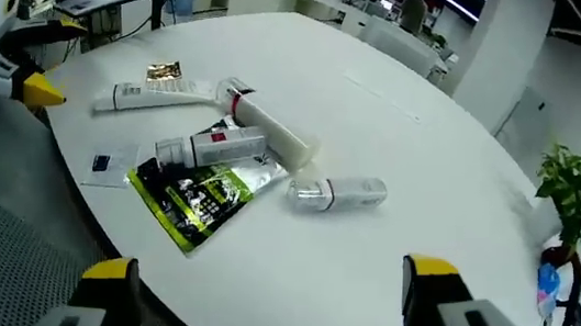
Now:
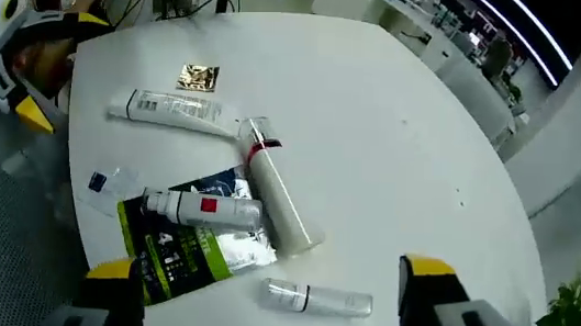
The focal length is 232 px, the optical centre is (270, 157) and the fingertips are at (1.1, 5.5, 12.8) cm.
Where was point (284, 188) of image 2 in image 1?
[273, 115]
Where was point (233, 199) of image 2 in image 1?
[236, 130]
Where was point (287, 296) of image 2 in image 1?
[314, 196]
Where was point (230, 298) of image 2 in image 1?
[264, 215]
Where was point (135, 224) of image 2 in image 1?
[151, 183]
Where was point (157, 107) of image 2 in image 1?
[141, 90]
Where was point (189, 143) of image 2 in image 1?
[175, 113]
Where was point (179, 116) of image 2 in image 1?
[161, 95]
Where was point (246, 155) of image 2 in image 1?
[229, 109]
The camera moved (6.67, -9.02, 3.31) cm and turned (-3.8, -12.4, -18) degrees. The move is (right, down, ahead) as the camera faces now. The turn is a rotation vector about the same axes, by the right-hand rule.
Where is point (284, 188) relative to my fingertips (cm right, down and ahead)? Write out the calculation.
Same point in image 1: (273, 115)
Lens distortion: small
Corrected for the turn = (273, 115) rotated by (3.8, 12.4, 18) degrees = (340, 109)
Disparity in y = 109 - 188 = -79 px
Pixels from centre = 109 - 157 = -48 px
Depth = (focal length * move down - pixels from centre * move ahead) / disparity = (232 * (-9.02) - (-48) * 3.31) / (-79) = (-2092.64 - (-158.88)) / (-79) = -1933.76 / (-79) = 24.5 cm
Right of the camera = (x - centre x) * depth / focal length = (284 - 270) * 24.5 / 232 = 1.5 cm
Down from the camera = (y - centre y) * depth / focal length = (188 - 157) * 24.5 / 232 = 3.3 cm
From the fingertips = (right, down, depth) - fingertips = (1.5, 3.3, 24.5) - (1.1, 5.5, 12.8) = (0.4, -2.2, 11.7) cm
Would closing now pinch that exact spot? no
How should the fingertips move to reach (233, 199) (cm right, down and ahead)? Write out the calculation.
Same point in image 1: (236, 130)
Lens distortion: small
Corrected for the turn = (236, 130) rotated by (3.8, 12.4, 18) degrees = (298, 113)
Disparity in y = 113 - 199 = -86 px
Pixels from centre = 113 - 157 = -44 px
Depth = (focal length * move down - pixels from centre * move ahead) / disparity = (232 * (-9.02) - (-44) * 3.31) / (-86) = (-2092.64 - (-145.64)) / (-86) = -1947 / (-86) = 22.6 cm
Right of the camera = (x - centre x) * depth / focal length = (233 - 270) * 22.6 / 232 = -3.6 cm
Down from the camera = (y - centre y) * depth / focal length = (199 - 157) * 22.6 / 232 = 4.1 cm
From the fingertips = (right, down, depth) - fingertips = (-3.6, 4.1, 22.6) - (1.1, 5.5, 12.8) = (-4.7, -1.4, 9.8) cm
Would closing now pinch that exact spot? no
